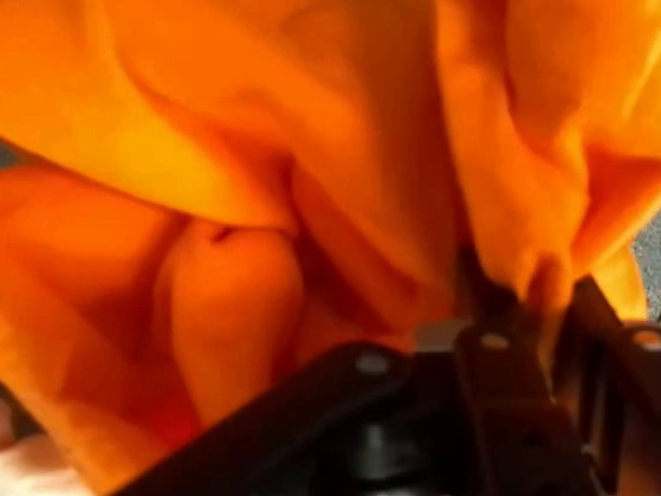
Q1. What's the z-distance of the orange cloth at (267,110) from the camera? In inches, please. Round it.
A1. about 6 in

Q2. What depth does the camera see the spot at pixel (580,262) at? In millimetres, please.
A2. about 148 mm

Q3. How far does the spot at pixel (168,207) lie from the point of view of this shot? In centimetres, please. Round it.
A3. about 17 cm

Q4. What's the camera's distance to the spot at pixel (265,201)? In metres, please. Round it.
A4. about 0.17 m

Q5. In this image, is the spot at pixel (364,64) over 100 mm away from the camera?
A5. yes

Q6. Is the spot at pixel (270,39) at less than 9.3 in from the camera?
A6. yes

